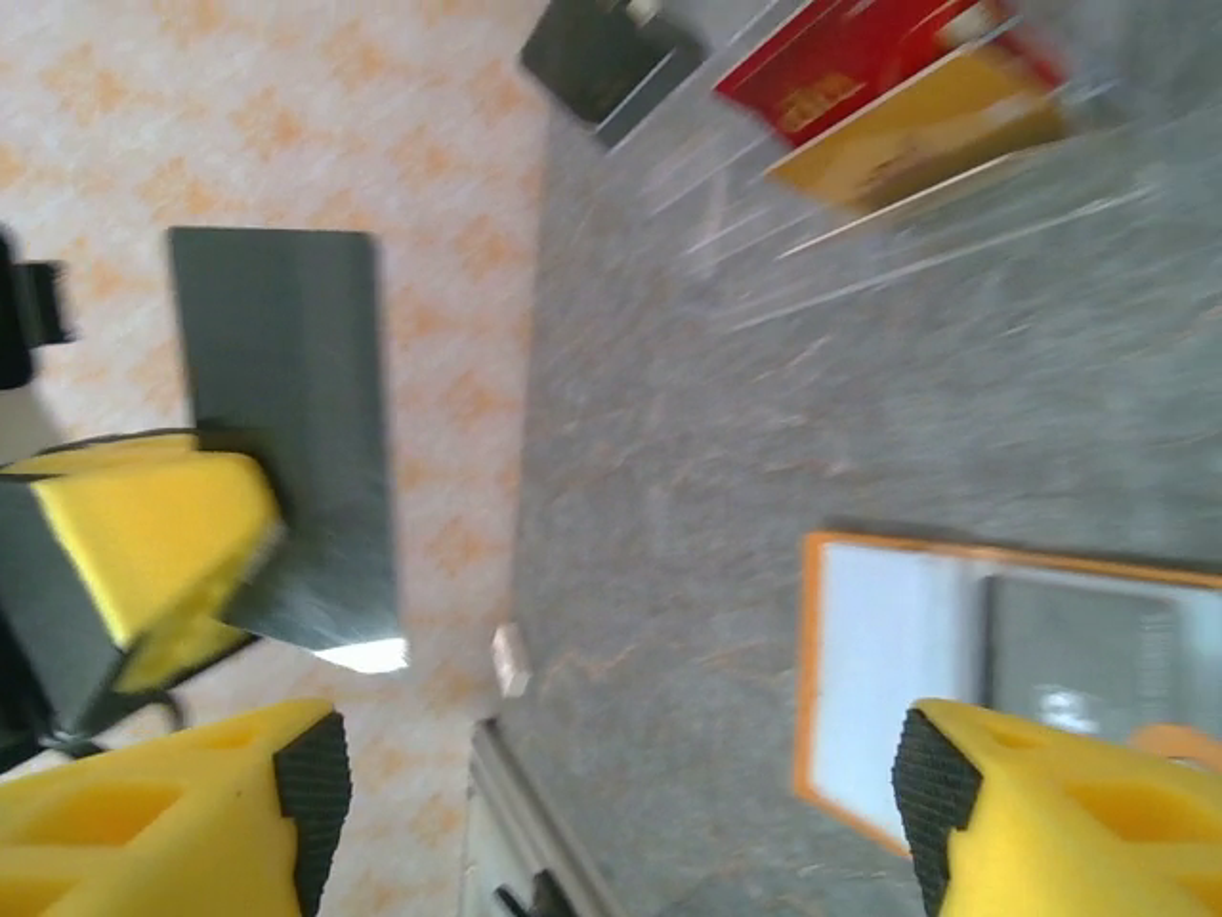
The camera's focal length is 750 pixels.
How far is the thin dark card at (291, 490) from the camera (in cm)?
15.0
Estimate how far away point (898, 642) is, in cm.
25.3
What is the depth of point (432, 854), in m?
0.73
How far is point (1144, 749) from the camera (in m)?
0.18
